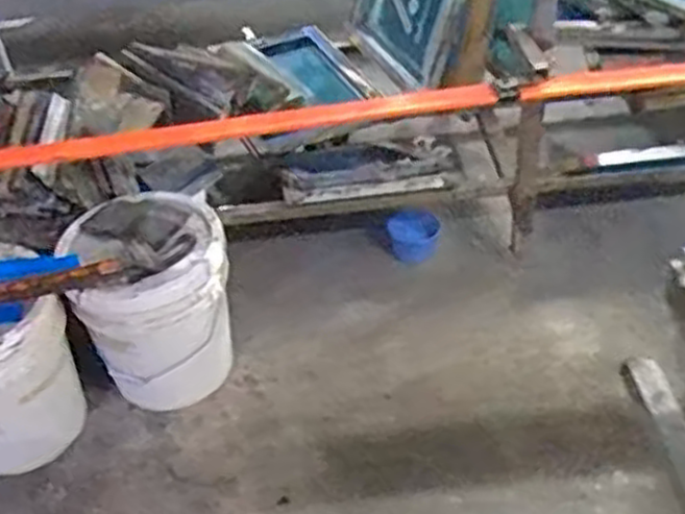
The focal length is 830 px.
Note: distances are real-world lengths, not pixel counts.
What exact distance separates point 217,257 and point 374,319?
420 millimetres

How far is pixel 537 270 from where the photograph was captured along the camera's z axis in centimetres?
195.6

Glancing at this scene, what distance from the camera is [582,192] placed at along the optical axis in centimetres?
185.5

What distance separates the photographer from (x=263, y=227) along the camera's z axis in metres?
1.854

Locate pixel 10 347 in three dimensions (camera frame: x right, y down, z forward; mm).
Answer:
(-559, 153, 1388)

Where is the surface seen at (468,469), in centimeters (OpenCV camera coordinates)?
(23.7, 40.0, 156.1)

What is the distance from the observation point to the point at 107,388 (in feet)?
5.263

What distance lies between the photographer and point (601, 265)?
1961 mm

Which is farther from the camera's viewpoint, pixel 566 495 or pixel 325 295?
pixel 325 295

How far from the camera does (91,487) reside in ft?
5.018

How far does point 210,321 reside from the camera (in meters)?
1.574

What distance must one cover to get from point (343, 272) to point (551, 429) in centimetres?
57.8

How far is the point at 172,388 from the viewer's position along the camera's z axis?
1645 mm

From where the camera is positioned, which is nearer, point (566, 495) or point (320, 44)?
point (566, 495)

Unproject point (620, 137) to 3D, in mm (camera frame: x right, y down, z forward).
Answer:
(704, -303, 2106)

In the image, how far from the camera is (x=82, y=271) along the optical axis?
147.7 cm

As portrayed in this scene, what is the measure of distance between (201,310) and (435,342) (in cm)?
50.3

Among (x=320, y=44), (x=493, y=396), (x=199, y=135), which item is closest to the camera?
(x=199, y=135)

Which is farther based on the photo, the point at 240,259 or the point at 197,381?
the point at 240,259

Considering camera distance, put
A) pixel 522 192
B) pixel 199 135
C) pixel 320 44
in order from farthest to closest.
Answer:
pixel 320 44 > pixel 522 192 > pixel 199 135

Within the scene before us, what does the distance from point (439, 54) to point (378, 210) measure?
0.423 metres

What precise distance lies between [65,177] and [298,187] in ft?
1.618

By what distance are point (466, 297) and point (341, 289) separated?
28.3 cm
